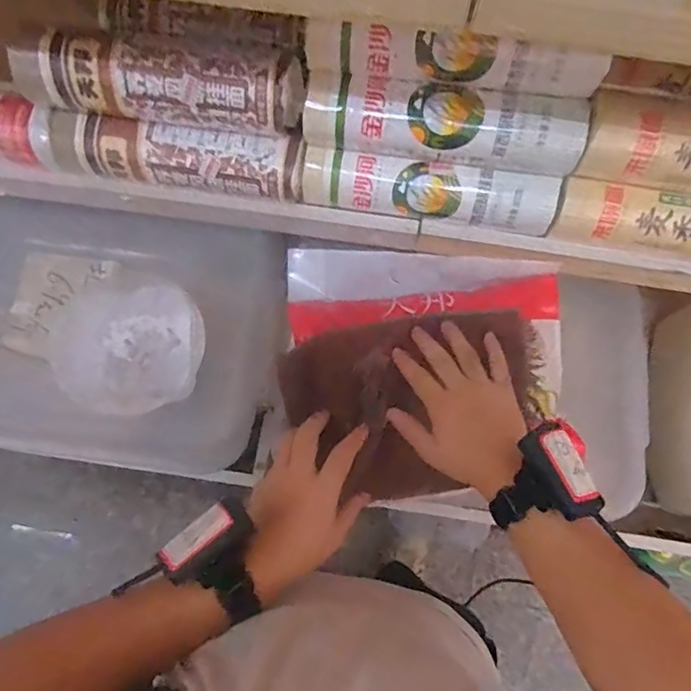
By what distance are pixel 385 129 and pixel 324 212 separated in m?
0.104

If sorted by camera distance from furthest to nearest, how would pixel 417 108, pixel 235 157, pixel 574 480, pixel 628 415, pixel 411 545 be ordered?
pixel 411 545 > pixel 628 415 > pixel 235 157 > pixel 417 108 > pixel 574 480

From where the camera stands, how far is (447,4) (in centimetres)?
28.1

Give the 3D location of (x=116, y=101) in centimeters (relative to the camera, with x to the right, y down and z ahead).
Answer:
(-20.1, -21.3, 46.4)

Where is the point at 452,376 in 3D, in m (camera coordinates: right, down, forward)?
(0.104, 0.030, 0.500)

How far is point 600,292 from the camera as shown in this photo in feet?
2.061

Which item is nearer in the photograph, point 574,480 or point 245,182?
point 574,480

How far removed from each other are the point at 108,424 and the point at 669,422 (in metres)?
0.775

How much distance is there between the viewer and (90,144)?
0.506 m

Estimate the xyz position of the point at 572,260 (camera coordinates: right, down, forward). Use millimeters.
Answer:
(229, -85, 517)

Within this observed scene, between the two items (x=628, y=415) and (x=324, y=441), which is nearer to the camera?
(x=324, y=441)

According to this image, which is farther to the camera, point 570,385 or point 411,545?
point 411,545

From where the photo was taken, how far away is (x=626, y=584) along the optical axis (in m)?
0.337

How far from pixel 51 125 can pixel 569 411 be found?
629mm

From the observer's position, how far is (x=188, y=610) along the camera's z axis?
1.264 ft

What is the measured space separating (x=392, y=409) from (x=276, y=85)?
30.1 centimetres

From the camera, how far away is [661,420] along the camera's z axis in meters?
0.787

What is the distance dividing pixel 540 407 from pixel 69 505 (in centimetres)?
130.6

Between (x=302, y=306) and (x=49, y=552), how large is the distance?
1.195m

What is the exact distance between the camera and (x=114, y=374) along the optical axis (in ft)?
1.863

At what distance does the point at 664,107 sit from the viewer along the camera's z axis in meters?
0.428

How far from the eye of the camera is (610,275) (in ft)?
1.756

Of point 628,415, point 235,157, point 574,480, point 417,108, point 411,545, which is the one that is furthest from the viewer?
point 411,545
